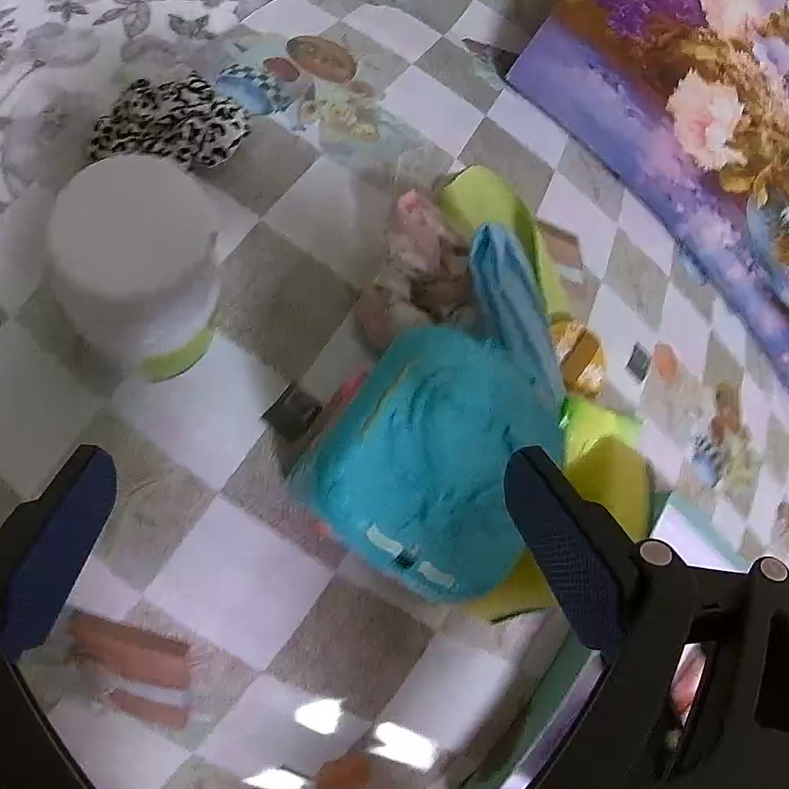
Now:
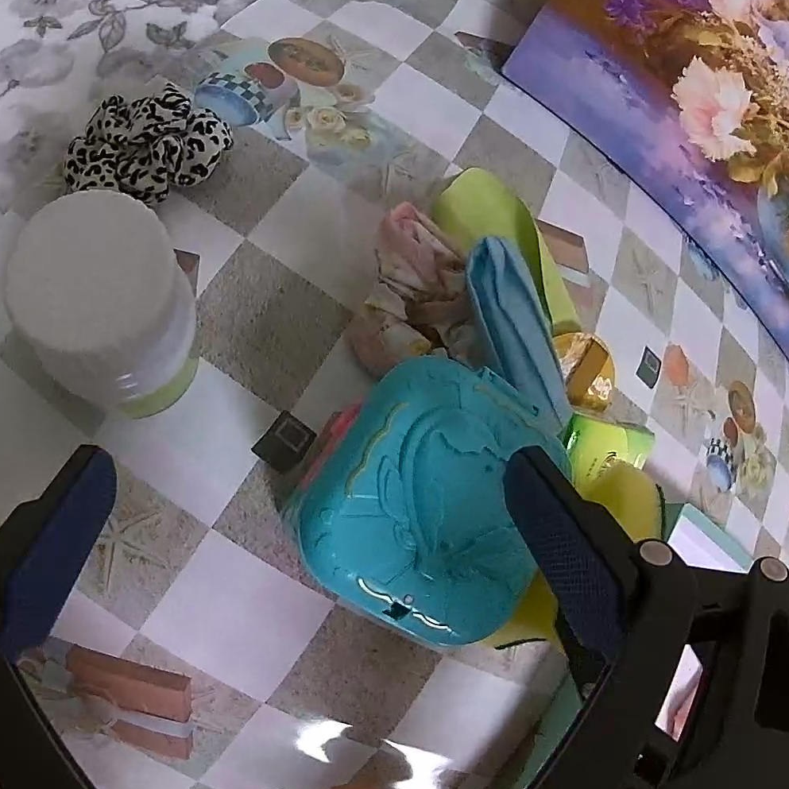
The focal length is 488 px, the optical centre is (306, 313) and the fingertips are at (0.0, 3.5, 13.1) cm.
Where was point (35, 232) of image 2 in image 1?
[79, 190]
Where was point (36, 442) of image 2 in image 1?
[51, 404]
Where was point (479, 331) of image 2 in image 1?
[479, 312]
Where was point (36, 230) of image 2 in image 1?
[80, 189]
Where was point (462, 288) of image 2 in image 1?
[465, 271]
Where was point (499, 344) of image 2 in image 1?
[499, 324]
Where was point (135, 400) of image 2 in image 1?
[157, 359]
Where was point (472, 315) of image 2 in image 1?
[473, 296]
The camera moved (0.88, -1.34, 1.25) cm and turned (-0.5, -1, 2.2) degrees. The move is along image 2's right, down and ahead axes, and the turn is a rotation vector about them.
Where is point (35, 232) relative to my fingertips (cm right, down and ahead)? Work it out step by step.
Same point in image 1: (79, 190)
Lens distortion: too large to triangulate
Depth ≈ 12.0 cm
Right of the camera ≈ -7.6 cm
Down from the camera ≈ -2.3 cm
Offset = (right, down, depth) - fingertips = (-7.6, -2.3, 12.0) - (0.0, 3.5, 13.1) = (-7.6, -5.8, -1.1) cm
Between the fingers? no
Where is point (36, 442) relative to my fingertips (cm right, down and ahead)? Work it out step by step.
Same point in image 1: (51, 404)
Lens distortion: too large to triangulate
Depth ≈ 19.1 cm
Right of the camera ≈ -12.2 cm
Down from the camera ≈ 5.9 cm
Offset = (right, down, depth) - fingertips = (-12.2, 5.9, 19.1) - (0.0, 3.5, 13.1) = (-12.2, 2.4, 6.0) cm
Between the fingers? no
